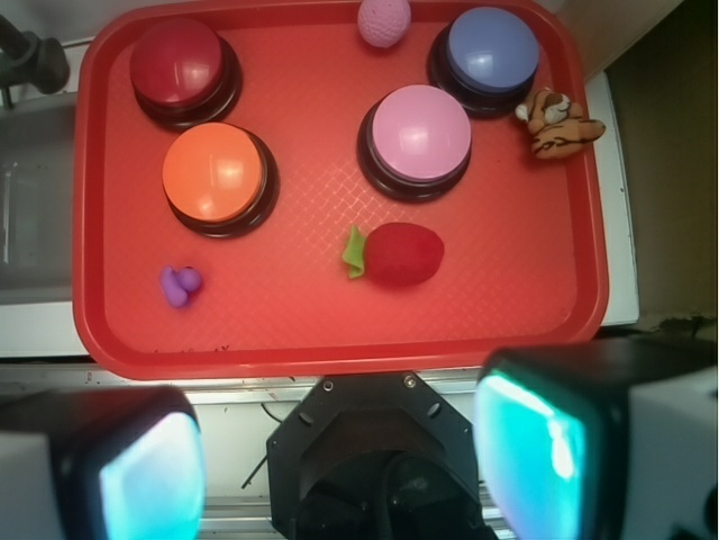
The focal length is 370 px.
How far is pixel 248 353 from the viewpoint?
274 mm

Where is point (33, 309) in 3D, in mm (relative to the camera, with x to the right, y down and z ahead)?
(-256, 28, 288)

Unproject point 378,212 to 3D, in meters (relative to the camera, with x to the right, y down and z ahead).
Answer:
(0.028, -0.049, 0.285)

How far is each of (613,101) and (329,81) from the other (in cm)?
25.0

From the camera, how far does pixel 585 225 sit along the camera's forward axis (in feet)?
0.92

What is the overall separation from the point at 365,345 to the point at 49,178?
0.973 ft

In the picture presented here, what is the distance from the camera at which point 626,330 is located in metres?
0.30

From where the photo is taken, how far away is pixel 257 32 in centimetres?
29.2

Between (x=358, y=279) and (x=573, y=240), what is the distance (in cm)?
17.5

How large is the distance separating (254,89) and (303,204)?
101 millimetres

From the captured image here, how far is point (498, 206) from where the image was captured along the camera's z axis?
0.946 feet

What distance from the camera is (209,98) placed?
263mm

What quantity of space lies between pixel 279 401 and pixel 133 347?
117mm

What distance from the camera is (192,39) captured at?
25.4cm

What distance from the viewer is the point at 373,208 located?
285 millimetres

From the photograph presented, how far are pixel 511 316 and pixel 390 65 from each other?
220mm

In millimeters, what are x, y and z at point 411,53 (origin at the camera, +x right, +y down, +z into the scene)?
(57, -180, 292)

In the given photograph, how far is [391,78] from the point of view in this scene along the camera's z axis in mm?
291
